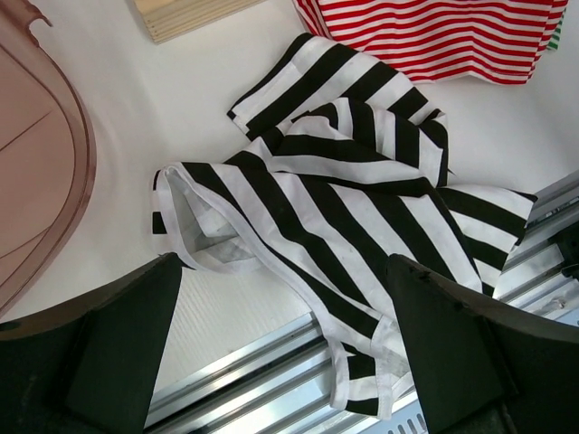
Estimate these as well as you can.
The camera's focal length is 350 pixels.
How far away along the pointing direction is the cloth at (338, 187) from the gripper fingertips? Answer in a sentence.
In the pointing direction, the distance still to close between the jaws and the cloth at (338, 187) is 13.0 centimeters.
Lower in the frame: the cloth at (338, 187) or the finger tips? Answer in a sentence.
The finger tips are lower in the frame.
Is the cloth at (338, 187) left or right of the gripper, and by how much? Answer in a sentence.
The TCP must translate sideways to align with the cloth at (338, 187), by 4.1 centimeters to the right.
